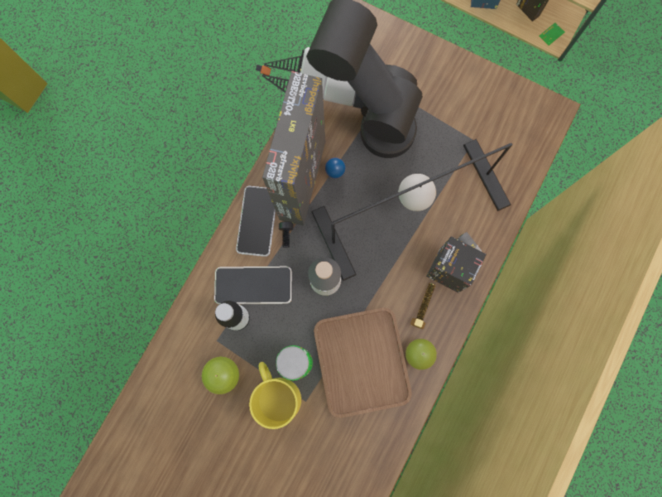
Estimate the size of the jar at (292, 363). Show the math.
Physical size ≈ 6.1 cm
Edges: (281, 375), (305, 350)
Apparent size = √((305 - 281)² + (375 - 350)²) = 35 px
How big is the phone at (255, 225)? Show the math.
Physical size ≈ 14.4 cm
Edges: (252, 254), (261, 187)
Apparent size = √((261 - 252)² + (254 - 187)²) = 68 px
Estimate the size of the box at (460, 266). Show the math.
Physical size ≈ 8.0 cm
Edges: (437, 255), (476, 275)
Apparent size = √((476 - 437)² + (275 - 255)²) = 44 px
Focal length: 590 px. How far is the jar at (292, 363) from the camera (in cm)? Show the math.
Depth = focal length · physical size / apparent size = 590 · 6.1 / 35 = 102.8 cm
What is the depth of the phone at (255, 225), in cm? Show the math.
Depth = focal length · physical size / apparent size = 590 · 14.4 / 68 = 124.9 cm
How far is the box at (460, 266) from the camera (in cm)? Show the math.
Depth = focal length · physical size / apparent size = 590 · 8.0 / 44 = 107.3 cm
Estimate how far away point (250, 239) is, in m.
1.218
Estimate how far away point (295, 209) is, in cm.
110.9
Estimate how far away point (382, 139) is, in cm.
118.4
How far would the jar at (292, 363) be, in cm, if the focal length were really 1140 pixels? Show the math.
Depth = focal length · physical size / apparent size = 1140 · 6.1 / 35 = 198.7 cm
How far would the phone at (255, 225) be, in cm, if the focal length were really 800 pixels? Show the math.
Depth = focal length · physical size / apparent size = 800 · 14.4 / 68 = 169.4 cm
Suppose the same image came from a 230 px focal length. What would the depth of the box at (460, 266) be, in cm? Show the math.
Depth = focal length · physical size / apparent size = 230 · 8.0 / 44 = 41.8 cm
